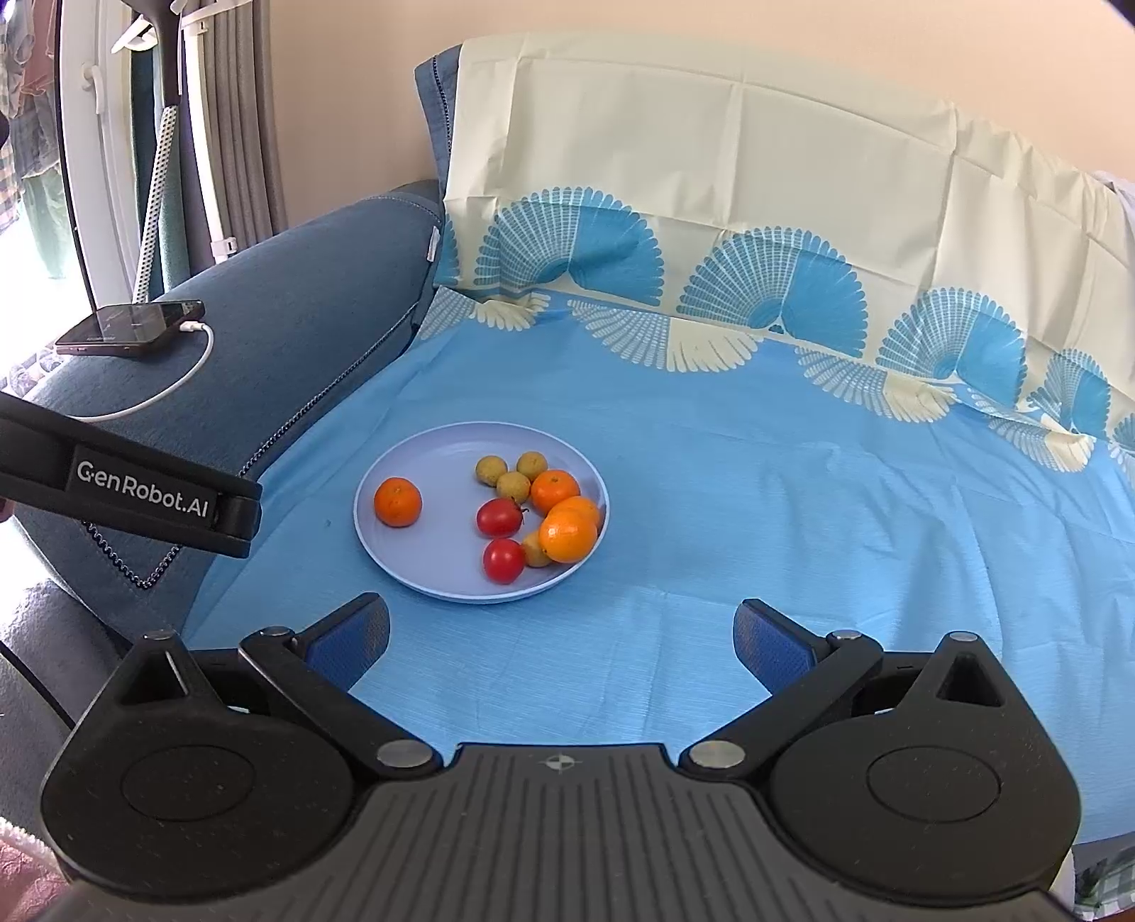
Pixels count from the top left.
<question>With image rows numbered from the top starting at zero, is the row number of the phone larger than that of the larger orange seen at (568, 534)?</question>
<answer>no</answer>
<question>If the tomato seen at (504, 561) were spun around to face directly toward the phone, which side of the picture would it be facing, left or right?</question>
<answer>left</answer>
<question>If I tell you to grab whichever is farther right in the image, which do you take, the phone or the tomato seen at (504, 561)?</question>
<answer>the tomato</answer>
